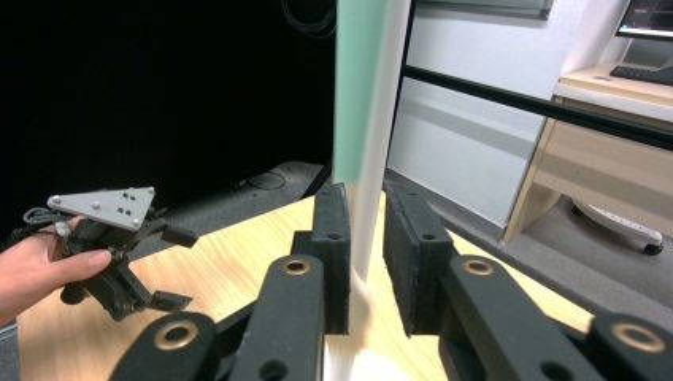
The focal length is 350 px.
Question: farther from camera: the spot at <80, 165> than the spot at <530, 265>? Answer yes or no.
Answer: no

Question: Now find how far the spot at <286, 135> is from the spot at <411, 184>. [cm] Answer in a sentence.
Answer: Going straight from the spot at <411, 184> to the spot at <286, 135> covers 70 cm.

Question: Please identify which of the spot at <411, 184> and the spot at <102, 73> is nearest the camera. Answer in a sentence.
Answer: The nearer to the camera, of the spot at <411, 184> and the spot at <102, 73>, is the spot at <102, 73>.

